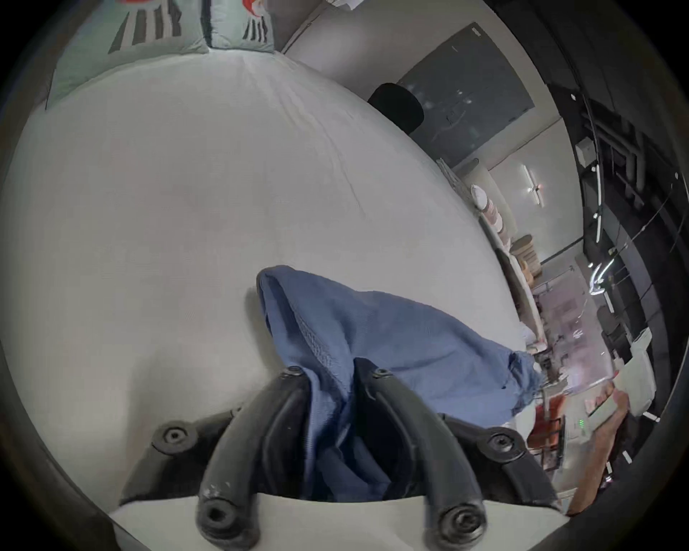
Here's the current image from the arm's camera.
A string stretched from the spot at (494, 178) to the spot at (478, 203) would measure 80 centimetres.
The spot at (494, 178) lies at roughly 240 centimetres from the camera.
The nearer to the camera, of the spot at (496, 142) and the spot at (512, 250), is the spot at (496, 142).
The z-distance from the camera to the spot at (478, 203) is 226 centimetres.
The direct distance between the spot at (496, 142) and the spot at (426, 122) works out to 112 centimetres.
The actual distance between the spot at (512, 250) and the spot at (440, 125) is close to 306 centimetres.
